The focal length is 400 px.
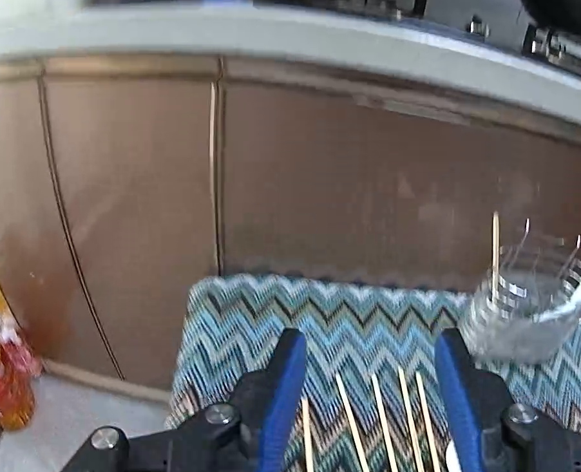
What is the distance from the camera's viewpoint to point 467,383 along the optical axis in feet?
0.279

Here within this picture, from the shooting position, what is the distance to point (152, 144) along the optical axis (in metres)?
0.456

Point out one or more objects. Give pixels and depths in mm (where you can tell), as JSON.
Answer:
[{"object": "zigzag-patterned cloth", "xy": [351, 317], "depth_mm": 497}, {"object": "clear glass holder", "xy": [526, 309]}]

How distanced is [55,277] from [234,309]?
0.383 meters

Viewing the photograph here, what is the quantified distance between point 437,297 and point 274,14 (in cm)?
42.4

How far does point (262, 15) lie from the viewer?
1.161ft

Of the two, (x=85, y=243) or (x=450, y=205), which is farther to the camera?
(x=85, y=243)

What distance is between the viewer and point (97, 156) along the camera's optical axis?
1.559ft

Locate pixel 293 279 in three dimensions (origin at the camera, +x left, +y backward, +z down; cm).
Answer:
(-0.3, -54.5, 6.0)

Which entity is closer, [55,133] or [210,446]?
[210,446]

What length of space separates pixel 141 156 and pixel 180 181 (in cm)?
6.1

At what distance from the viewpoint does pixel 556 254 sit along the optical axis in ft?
1.571

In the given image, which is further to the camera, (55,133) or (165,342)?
(165,342)

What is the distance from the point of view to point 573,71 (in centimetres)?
48.8

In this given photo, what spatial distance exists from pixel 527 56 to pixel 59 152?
0.657m

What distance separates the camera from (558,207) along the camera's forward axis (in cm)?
43.6

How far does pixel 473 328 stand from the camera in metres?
0.429

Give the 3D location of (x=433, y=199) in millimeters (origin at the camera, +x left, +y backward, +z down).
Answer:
(-172, -456, -45)
